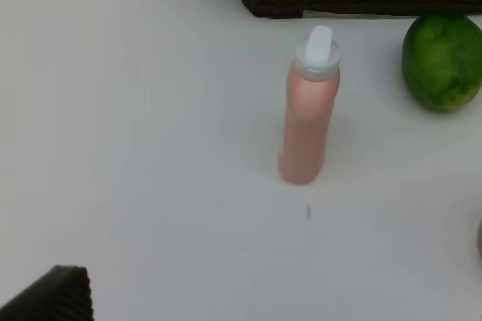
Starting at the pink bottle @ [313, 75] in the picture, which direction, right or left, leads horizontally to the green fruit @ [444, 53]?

right

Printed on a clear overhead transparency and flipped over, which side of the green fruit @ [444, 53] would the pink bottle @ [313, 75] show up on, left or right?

right

